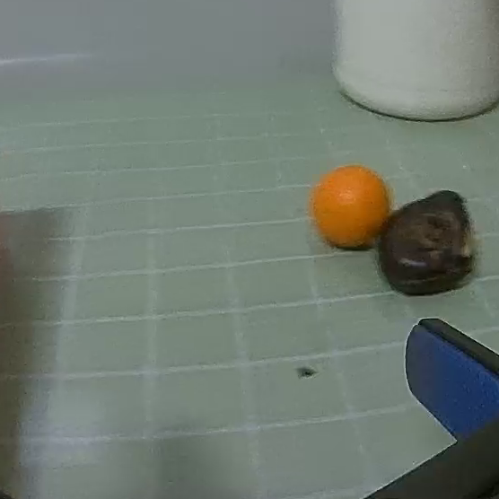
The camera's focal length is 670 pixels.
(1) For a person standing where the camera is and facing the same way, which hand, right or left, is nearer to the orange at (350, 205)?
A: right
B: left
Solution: A
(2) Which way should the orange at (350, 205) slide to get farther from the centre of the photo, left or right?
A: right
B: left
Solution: A
